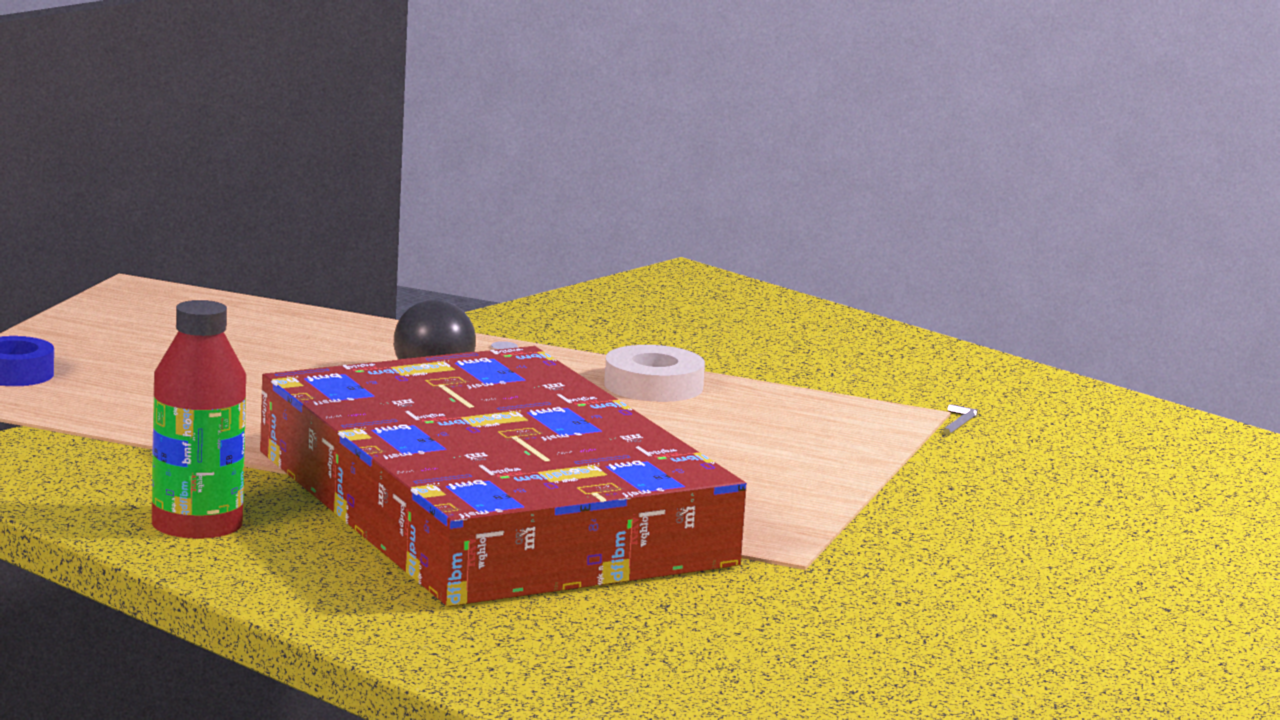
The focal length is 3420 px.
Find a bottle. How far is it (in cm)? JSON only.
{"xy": [199, 428], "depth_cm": 201.8}
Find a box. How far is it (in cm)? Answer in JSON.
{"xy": [500, 473], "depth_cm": 201.6}
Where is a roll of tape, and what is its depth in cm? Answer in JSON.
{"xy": [654, 373], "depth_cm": 233.0}
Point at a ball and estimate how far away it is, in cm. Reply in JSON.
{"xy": [433, 331], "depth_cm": 231.2}
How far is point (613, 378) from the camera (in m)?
2.343
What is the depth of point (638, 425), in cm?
211.5
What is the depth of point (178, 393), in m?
2.014
